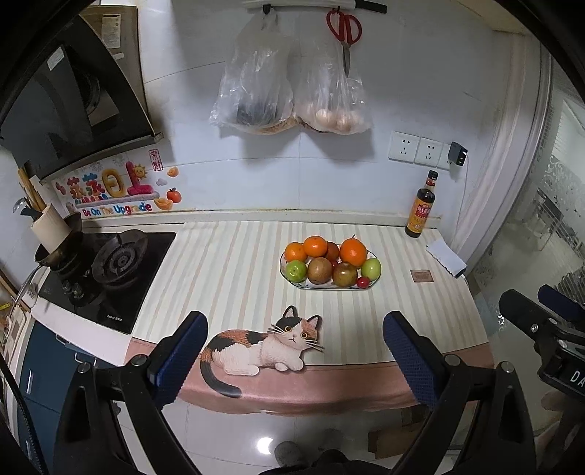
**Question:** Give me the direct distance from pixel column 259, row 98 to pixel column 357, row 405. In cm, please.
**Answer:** I get 68.6 centimeters.

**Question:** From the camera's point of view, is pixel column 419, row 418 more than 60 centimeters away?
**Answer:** yes

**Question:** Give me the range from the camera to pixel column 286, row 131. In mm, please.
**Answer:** Pixel column 286, row 131 sits about 546 millimeters away.

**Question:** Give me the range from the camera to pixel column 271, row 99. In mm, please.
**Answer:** Its depth is about 406 millimeters.

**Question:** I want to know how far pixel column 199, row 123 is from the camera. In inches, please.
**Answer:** Looks like 20.3 inches.

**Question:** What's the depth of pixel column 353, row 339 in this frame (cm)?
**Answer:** Its depth is about 46.8 centimeters.

